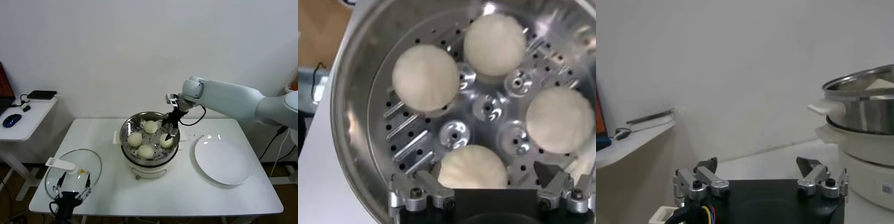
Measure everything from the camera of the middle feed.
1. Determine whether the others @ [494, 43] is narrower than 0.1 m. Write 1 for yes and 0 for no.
1
